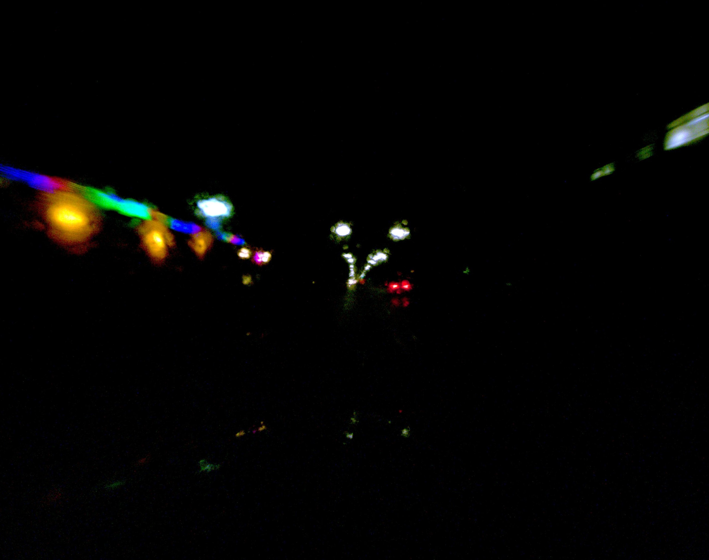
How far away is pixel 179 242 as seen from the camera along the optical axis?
15110 millimetres

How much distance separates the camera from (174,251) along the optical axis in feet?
47.7

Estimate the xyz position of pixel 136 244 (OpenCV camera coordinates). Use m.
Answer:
(-10.68, -1.86, 12.12)

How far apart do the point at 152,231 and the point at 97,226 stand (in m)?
2.74

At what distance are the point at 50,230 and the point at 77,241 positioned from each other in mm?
858

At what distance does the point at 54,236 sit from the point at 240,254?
9.59 meters

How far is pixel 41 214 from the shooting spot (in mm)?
8343

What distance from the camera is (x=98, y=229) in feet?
33.7

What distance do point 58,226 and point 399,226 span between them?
30.0 m

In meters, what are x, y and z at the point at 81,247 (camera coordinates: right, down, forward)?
(-10.47, -1.36, 9.50)

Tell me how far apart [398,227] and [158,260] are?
26670 mm

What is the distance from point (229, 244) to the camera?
64.9ft

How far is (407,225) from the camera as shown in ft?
109

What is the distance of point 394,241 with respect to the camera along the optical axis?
6458cm

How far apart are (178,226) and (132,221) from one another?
3.02m

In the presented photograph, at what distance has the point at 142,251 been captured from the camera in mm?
12357

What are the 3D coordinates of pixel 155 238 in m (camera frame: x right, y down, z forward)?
(-10.50, -2.32, 13.05)

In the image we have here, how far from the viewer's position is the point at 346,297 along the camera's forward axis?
953 inches
